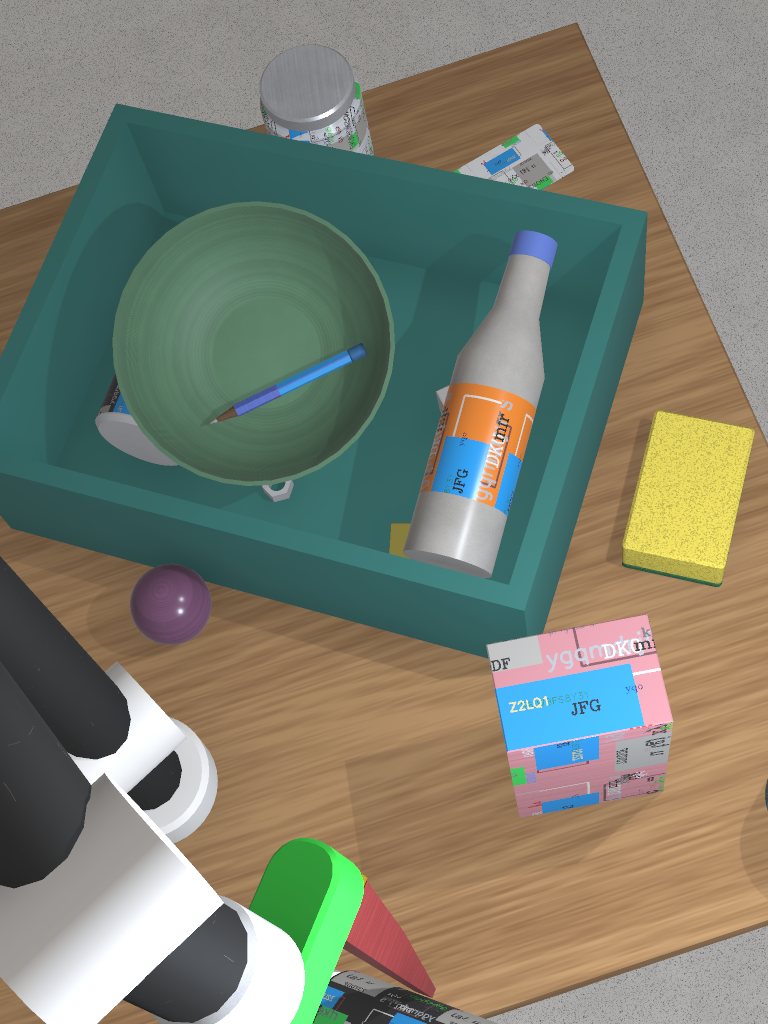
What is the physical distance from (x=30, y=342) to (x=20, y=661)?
13.23 inches

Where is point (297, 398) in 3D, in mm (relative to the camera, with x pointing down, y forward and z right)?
(-81, 1178, -62)

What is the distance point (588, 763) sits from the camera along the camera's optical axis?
39.10 inches

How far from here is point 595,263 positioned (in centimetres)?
118.1

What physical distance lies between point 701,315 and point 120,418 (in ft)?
1.421

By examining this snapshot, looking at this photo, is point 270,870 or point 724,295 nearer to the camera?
point 270,870

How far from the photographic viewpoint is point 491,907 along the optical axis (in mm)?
1073

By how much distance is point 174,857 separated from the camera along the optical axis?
57.2 centimetres

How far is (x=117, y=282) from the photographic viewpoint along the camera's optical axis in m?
1.263

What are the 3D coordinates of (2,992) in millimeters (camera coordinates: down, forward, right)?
(317, 1089, -251)

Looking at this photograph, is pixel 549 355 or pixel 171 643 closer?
pixel 171 643

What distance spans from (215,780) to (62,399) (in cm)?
31.0

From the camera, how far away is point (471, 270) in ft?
4.089

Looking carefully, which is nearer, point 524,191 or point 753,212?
point 524,191

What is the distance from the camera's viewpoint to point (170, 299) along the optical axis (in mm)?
1164

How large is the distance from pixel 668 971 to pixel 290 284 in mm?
1122

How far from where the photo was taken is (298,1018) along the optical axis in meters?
0.681
